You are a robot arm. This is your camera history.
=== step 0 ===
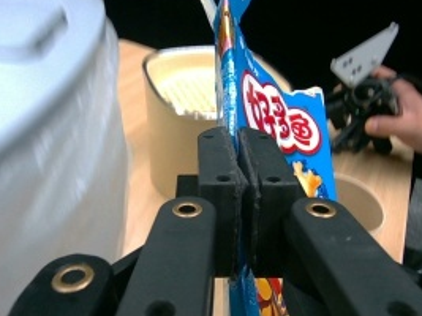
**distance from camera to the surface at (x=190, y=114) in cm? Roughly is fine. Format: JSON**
{"estimate_cm": 30}

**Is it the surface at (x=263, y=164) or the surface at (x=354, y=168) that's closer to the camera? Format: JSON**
{"estimate": "surface at (x=263, y=164)"}

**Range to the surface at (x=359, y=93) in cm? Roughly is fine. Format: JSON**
{"estimate_cm": 42}

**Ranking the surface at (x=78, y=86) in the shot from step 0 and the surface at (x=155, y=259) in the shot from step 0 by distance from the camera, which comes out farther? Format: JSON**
{"estimate": "surface at (x=78, y=86) in the shot from step 0"}

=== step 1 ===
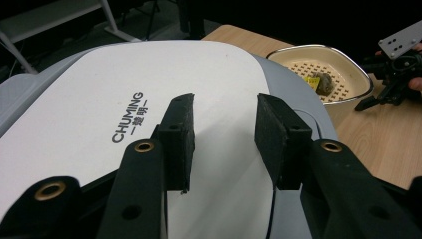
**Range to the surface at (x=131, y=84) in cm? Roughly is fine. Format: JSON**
{"estimate_cm": 14}

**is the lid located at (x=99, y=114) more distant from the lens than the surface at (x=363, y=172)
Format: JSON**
{"estimate": true}

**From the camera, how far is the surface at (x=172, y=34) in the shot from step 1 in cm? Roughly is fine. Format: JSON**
{"estimate_cm": 185}

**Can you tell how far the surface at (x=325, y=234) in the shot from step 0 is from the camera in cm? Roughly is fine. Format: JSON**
{"estimate_cm": 7}

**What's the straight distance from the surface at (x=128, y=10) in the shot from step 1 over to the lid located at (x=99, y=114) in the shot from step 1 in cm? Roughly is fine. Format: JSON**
{"estimate_cm": 240}

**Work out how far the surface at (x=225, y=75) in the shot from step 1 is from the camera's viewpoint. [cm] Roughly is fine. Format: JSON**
{"estimate_cm": 14}

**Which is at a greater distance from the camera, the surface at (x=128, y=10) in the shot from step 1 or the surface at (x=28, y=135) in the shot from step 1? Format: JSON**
{"estimate": "surface at (x=128, y=10) in the shot from step 1"}

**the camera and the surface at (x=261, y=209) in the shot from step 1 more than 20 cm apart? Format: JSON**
{"estimate": false}

